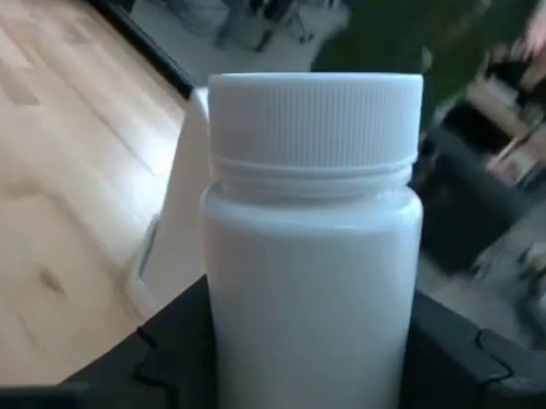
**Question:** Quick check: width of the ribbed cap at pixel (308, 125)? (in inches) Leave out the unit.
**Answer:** 0.6

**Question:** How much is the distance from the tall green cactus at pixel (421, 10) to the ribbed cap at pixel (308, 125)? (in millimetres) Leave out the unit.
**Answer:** 157

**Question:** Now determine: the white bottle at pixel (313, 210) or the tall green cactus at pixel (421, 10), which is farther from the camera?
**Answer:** tall green cactus

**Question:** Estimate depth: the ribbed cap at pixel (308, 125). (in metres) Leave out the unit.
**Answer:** 0.065

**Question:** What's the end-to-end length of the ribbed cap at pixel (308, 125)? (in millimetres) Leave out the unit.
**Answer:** 34

